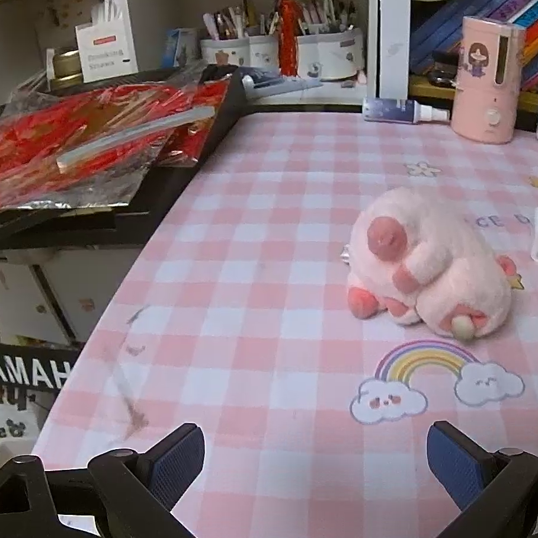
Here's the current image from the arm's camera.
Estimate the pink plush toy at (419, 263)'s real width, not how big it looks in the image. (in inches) about 3.9 inches
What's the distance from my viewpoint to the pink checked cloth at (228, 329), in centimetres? about 29.2 centimetres
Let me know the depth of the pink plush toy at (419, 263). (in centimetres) about 24.3 centimetres
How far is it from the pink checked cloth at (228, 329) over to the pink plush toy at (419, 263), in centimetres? about 13.2 centimetres
